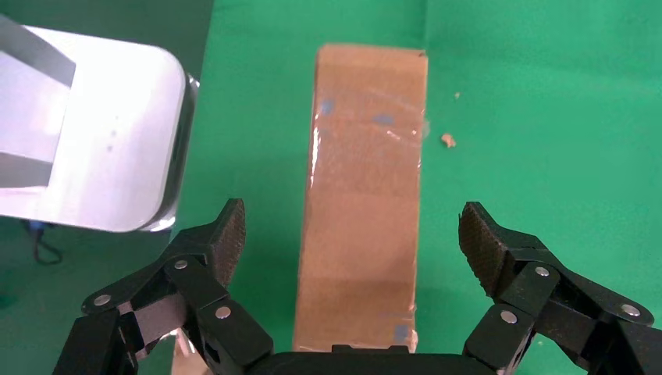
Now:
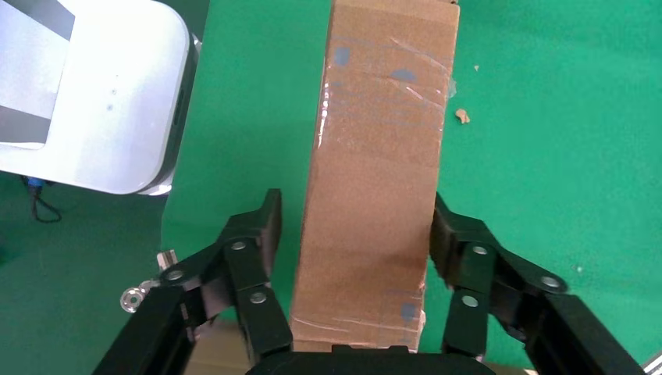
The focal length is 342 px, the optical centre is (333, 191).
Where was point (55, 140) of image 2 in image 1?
[56, 182]
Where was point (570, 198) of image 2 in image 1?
[558, 213]
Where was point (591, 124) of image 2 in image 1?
[571, 141]
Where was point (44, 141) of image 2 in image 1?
[46, 184]
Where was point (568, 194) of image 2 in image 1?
[556, 209]
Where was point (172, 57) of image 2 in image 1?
[169, 97]
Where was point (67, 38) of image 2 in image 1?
[69, 85]
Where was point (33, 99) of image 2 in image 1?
[36, 144]
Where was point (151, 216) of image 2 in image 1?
[153, 251]
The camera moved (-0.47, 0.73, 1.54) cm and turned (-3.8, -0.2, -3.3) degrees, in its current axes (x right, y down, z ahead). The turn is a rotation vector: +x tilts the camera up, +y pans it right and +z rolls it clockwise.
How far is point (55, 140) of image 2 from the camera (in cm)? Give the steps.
In image 1: (56, 182)
Lens distortion: small
Corrected for the turn = (56, 182) rotated by (3.8, 0.2, 3.3) degrees = (58, 143)
Disparity in x = 58 − 55 = 3 px, too small to triangulate
Estimated depth ≈ 75.9 cm
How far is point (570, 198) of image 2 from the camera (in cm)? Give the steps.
In image 1: (558, 213)
Lens distortion: small
Corrected for the turn = (558, 213) rotated by (3.8, 0.2, 3.3) degrees = (558, 203)
Disparity in x = 558 − 570 = -12 px
Pixels from centre = 558 − 333 = 225 px
Depth = (focal length × move right − pixels from centre × move ahead) ÷ disparity = (342 × (-0.47) − 225 × 1.54) ÷ (-12) = (-160.74 − 346.5) ÷ (-12) = -507.24 ÷ (-12) = 42.3 cm
